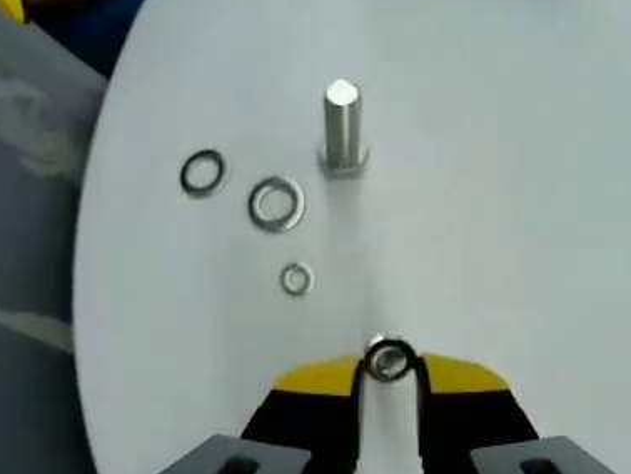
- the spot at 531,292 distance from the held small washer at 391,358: 11.5 cm
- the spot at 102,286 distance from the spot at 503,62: 35.4 cm
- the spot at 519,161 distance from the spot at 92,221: 31.3 cm
